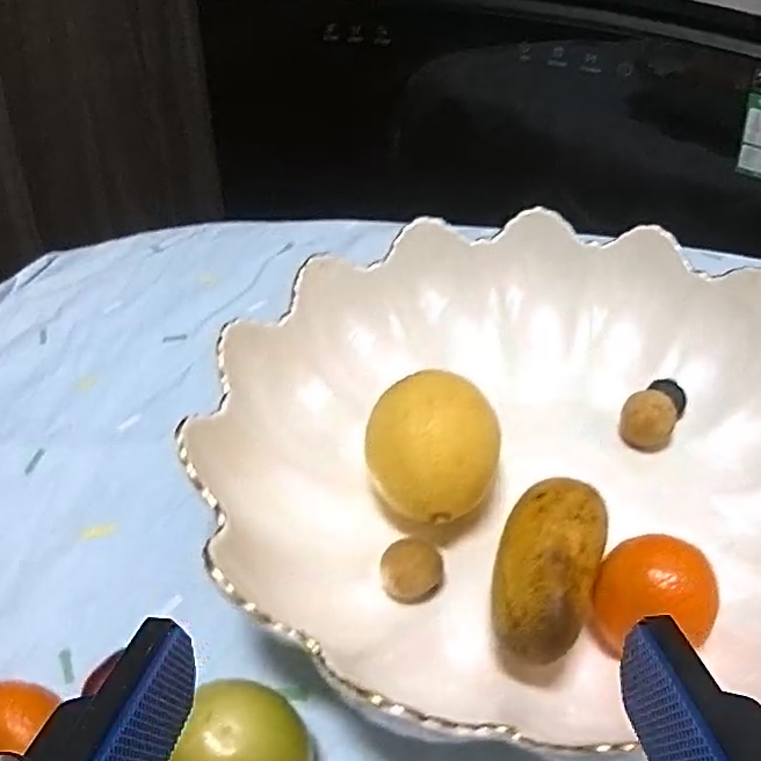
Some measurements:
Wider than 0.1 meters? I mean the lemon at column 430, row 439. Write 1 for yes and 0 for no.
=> 0
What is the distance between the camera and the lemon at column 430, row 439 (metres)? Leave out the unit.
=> 0.260
